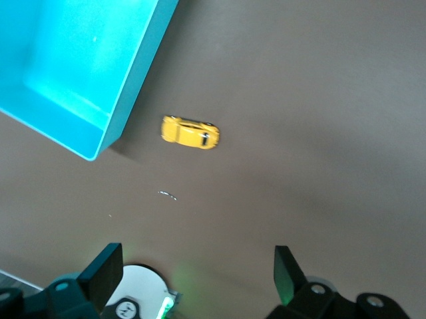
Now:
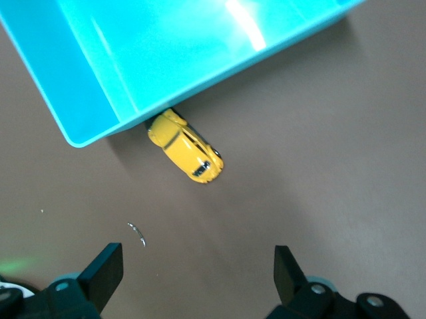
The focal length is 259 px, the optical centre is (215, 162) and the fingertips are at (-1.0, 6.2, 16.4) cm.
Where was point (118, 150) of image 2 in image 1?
[124, 153]
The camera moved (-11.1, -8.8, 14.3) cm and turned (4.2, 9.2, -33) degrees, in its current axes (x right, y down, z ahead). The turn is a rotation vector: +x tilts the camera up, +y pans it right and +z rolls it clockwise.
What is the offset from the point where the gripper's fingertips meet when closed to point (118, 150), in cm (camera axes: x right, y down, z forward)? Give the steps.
Same point in image 1: (124, 153)
Lens distortion: small
Corrected for the turn = (124, 153) rotated by (-4.2, -9.2, 33) degrees = (93, 108)
Disparity in y = 108 - 150 = -42 px
Pixels from centre = 108 - 162 = -54 px
Depth = (focal length × move down - pixels from centre × move ahead) / disparity = (259 × (-8.8) - (-54) × 14.3) / (-42) = (-2279.2 - (-772.2)) / (-42) = -1507 / (-42) = 35.9 cm
Right of the camera = (x - centre x) × depth / focal length = (118 - 215) × 35.9 / 259 = -13.4 cm
Down from the camera = (y - centre y) × depth / focal length = (150 - 162) × 35.9 / 259 = -1.7 cm
From the fingertips = (right, down, depth) - fingertips = (-13.4, -1.7, 35.9) - (-1.0, 6.2, 16.4) = (-12.4, -7.9, 19.5) cm
Would closing now pinch that exact spot? no
